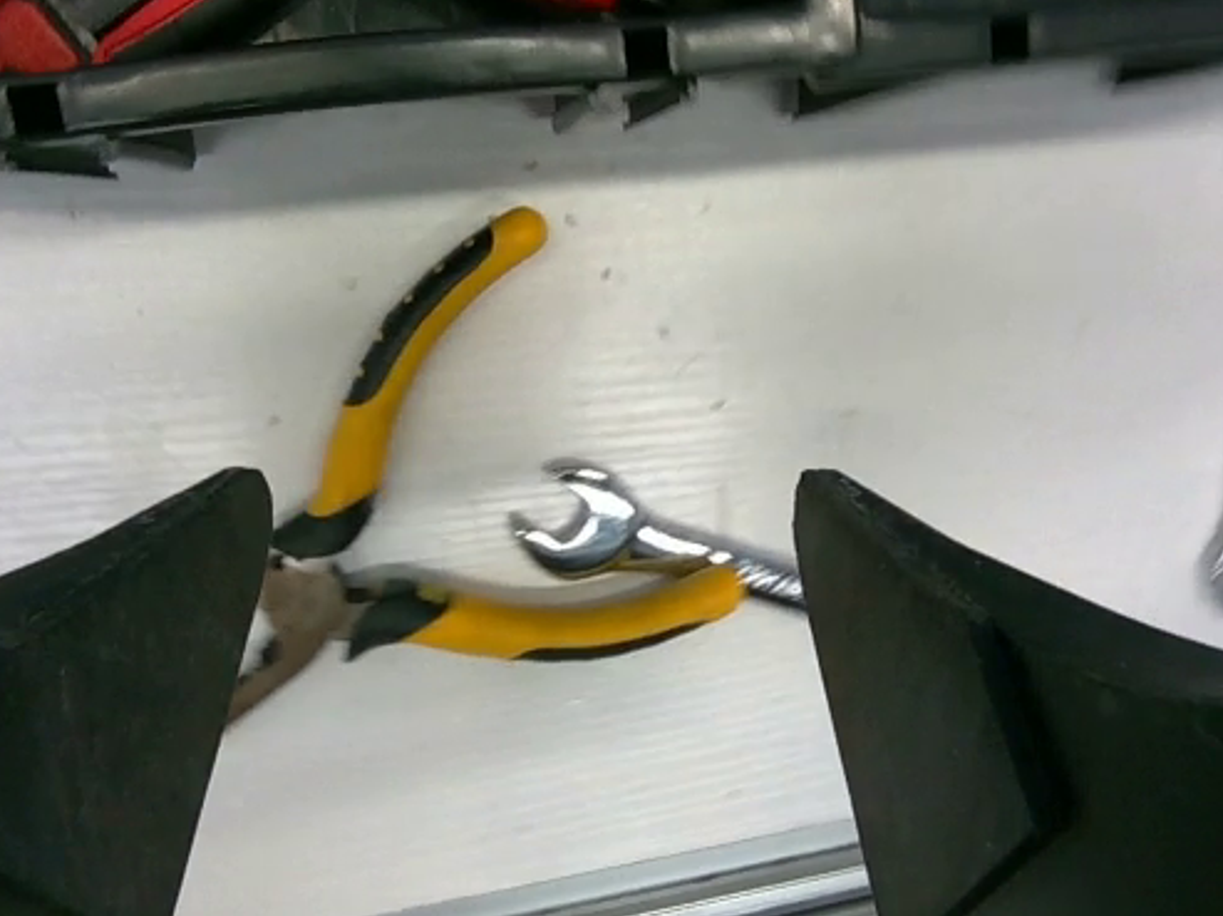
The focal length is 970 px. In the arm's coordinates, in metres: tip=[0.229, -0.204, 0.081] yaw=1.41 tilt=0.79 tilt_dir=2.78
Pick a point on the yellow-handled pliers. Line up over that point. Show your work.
Yellow-handled pliers: pixel (418, 309)
Going straight down, the gripper lands at: (476, 411)
Gap right in the image ≈ -0.013 m
Gap up in the image ≈ 0.025 m
Image right, in the arm's axes = (cos(yaw), sin(yaw)) = (cos(1.41), sin(1.41)) = (0.160, 0.987)
Image up, in the arm's axes = (-sin(yaw), cos(yaw)) = (-0.987, 0.160)
Move = gap right · image right + gap up · image up = -0.013 · (0.160, 0.987) + 0.025 · (-0.987, 0.160) = (-0.027, -0.009) m
Goal = tip + move = (0.229, -0.204) + (-0.027, -0.009) = (0.202, -0.213) m
Distance to move = √((-0.027)² + (-0.009)²) = 0.028 m
Already lined up (within 0.02 m)? 0.028 ≥ 0.02, so no
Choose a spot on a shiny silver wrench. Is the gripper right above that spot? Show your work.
Shiny silver wrench: pixel (623, 539)
Going straight down, the gripper lands at: (476, 411)
Gap right in the image ≈ 0.037 m
Gap up in the image ≈ -0.034 m
Image right, in the arm's axes = (cos(yaw), sin(yaw)) = (cos(1.41), sin(1.41)) = (0.160, 0.987)
Image up, in the arm's axes = (-sin(yaw), cos(yaw)) = (-0.987, 0.160)
Move = gap right · image right + gap up · image up = 0.037 · (0.160, 0.987) + (-0.034) · (-0.987, 0.160) = (0.039, 0.031) m
Goal = tip + move = (0.229, -0.204) + (0.039, 0.031) = (0.268, -0.173) m
Distance to move = √(0.039² + 0.031²) = 0.050 m
Lined up (within 0.02 m)? 0.050 ≥ 0.02, so no
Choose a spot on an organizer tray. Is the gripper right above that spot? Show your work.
Organizer tray: pixel (388, 68)
Going straight down, the gripper lands at: (476, 411)
Gap right in the image ≈ -0.019 m
Gap up in the image ≈ 0.064 m
Image right, in the arm's axes = (cos(yaw), sin(yaw)) = (cos(1.41), sin(1.41)) = (0.160, 0.987)
Image up, in the arm's axes = (-sin(yaw), cos(yaw)) = (-0.987, 0.160)
Move = gap right · image right + gap up · image up = -0.019 · (0.160, 0.987) + 0.064 · (-0.987, 0.160) = (-0.066, -0.009) m
Goal = tip + move = (0.229, -0.204) + (-0.066, -0.009) = (0.163, -0.213) m
Distance to move = √((-0.066)² + (-0.009)²) = 0.067 m
Lined up (within 0.02 m)? 0.067 ≥ 0.02, so no
